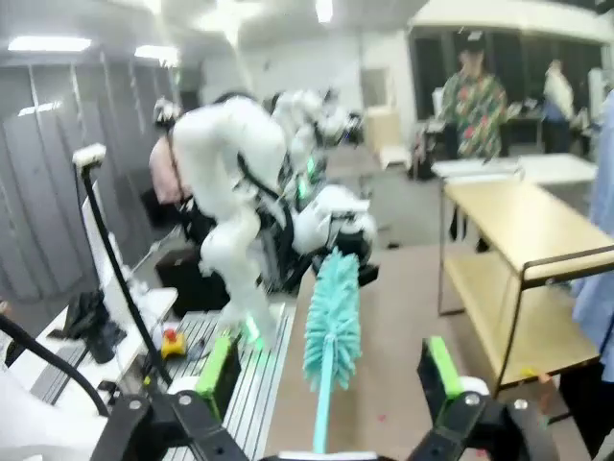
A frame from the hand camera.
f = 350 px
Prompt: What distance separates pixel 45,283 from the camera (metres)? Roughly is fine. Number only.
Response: 2.48

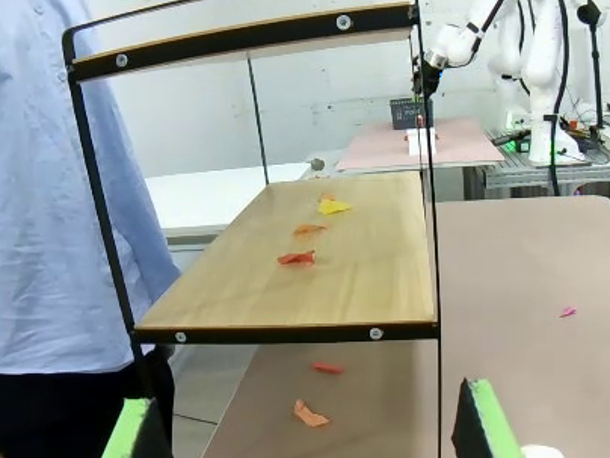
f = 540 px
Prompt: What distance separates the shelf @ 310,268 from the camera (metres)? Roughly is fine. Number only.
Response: 0.42

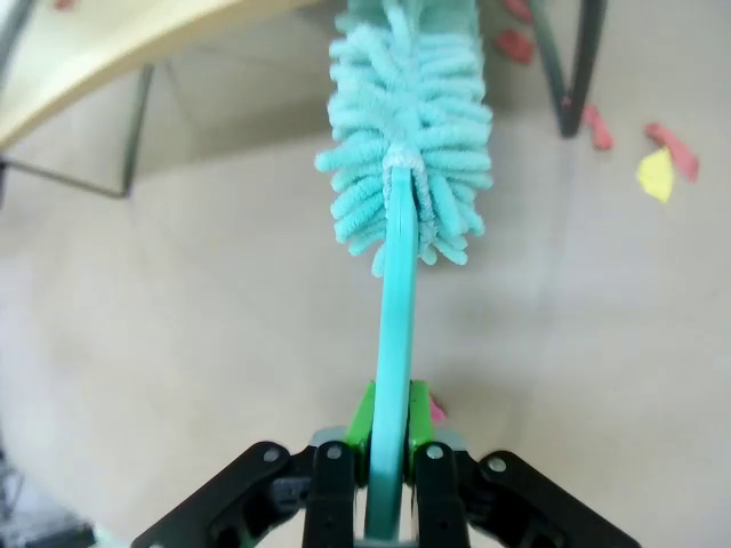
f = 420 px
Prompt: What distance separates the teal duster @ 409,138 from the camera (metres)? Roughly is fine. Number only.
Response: 0.15

